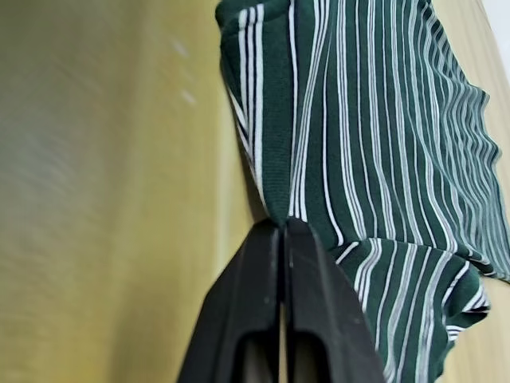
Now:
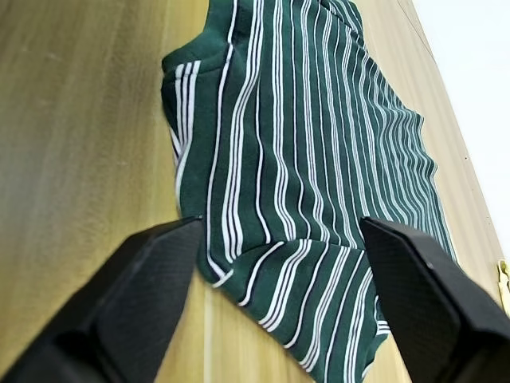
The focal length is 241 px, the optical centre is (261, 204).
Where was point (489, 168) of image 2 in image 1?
out of view
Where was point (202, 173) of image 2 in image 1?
moved
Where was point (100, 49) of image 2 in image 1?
out of view
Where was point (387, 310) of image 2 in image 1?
on the gripper
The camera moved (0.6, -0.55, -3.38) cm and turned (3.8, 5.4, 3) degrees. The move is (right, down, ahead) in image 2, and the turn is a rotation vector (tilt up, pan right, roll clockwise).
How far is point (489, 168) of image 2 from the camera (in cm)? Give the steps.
In image 1: out of view, so can't triangulate
Estimated depth ≈ 63.6 cm
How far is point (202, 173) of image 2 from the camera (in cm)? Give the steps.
In image 1: it moved, so can't triangulate
Estimated depth ≈ 12.2 cm
